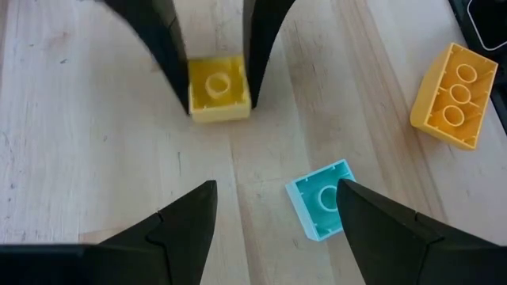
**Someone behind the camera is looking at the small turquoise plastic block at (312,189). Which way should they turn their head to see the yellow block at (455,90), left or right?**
right

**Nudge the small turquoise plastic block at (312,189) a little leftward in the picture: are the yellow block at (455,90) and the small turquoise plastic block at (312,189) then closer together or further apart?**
further apart

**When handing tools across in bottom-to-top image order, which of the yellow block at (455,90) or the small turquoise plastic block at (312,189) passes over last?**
the yellow block

